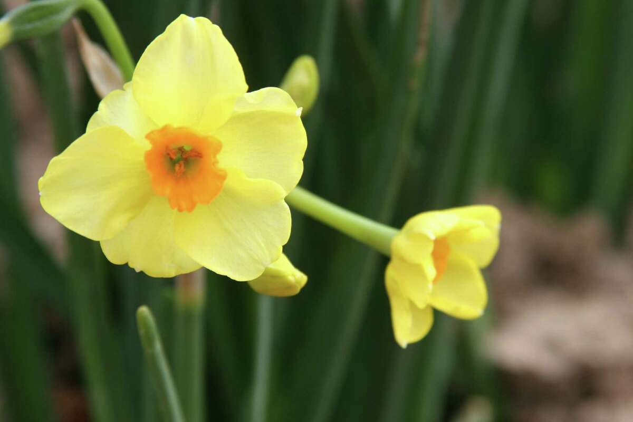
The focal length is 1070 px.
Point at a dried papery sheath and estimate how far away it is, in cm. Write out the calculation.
Location: (97, 63)
Edges: (73, 19), (113, 90)
Apparent span = sqrt((113 - 73)**2 + (90 - 19)**2) = 81 px
Real span ~ 1.7 cm
Depth = focal length * real span / apparent span = 1070 * 1.7 / 81 = 22.5 cm
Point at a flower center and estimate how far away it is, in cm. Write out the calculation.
Location: (184, 166)
Edges: (158, 129), (209, 202)
Apparent span = sqrt((209 - 158)**2 + (202 - 129)**2) = 89 px
Real span ~ 1.6 cm
Depth = focal length * real span / apparent span = 1070 * 1.6 / 89 = 19.2 cm
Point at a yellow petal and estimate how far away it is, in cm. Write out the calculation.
Location: (189, 76)
Edges: (178, 126), (200, 18)
Apparent span = sqrt((200 - 178)**2 + (126 - 18)**2) = 110 px
Real span ~ 1.9 cm
Depth = focal length * real span / apparent span = 1070 * 1.9 / 110 = 18.5 cm
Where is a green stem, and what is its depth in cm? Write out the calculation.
Location: (344, 220)
Edges: (289, 193), (390, 243)
Apparent span = sqrt((390 - 289)**2 + (243 - 193)**2) = 113 px
Real span ~ 2.3 cm
Depth = focal length * real span / apparent span = 1070 * 2.3 / 113 = 21.8 cm
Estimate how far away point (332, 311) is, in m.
0.278
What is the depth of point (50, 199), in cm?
17.8
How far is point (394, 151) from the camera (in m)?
0.260
